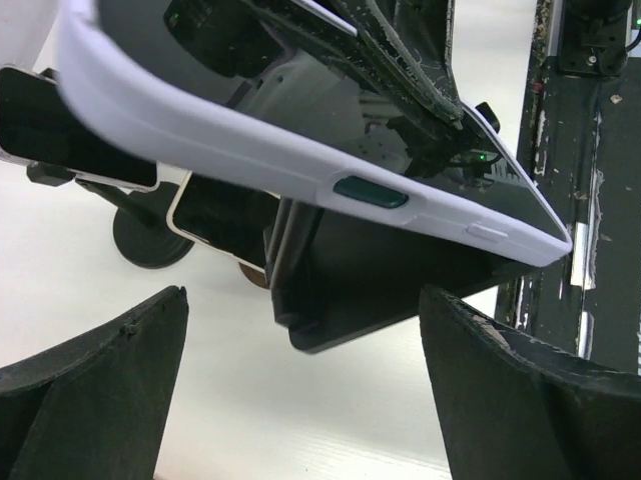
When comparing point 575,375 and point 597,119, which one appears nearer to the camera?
point 575,375

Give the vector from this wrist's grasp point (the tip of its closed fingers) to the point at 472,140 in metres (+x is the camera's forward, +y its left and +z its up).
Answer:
(0.008, -0.061, 0.055)

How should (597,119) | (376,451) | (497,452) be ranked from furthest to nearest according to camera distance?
1. (597,119)
2. (376,451)
3. (497,452)

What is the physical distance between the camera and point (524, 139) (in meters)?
0.51

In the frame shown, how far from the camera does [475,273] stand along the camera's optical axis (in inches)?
5.93

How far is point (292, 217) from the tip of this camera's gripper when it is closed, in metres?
0.04

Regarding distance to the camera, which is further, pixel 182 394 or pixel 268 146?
pixel 182 394

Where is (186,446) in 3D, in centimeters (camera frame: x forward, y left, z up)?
(45.8, 14.4, -22.2)

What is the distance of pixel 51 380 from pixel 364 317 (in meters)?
0.12

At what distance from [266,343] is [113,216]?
0.866ft

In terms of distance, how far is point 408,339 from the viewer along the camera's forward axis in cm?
46.2

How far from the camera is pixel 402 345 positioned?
461 millimetres

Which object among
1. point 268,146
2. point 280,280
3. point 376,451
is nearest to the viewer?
point 268,146

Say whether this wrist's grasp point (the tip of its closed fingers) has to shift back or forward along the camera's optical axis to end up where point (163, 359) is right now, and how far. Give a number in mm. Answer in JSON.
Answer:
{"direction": "back", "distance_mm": 26}

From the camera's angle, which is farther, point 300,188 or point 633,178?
point 633,178

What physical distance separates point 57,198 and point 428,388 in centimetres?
52.4

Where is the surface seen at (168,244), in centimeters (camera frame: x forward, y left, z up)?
(51.6, 18.3, -0.6)

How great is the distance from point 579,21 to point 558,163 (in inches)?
7.40

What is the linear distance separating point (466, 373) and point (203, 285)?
0.44 meters

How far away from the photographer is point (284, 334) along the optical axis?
48.0cm

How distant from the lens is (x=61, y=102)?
0.34 meters

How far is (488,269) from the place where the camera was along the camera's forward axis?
0.15m

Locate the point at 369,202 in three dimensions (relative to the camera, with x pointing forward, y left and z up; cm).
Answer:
(8.6, -0.9, 0.7)

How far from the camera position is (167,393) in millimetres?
127

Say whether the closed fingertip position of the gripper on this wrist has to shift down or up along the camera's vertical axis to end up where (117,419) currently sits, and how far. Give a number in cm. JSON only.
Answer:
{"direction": "down", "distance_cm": 2.0}

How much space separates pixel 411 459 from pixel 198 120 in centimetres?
45.0

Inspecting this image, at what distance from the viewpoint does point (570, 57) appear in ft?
1.72
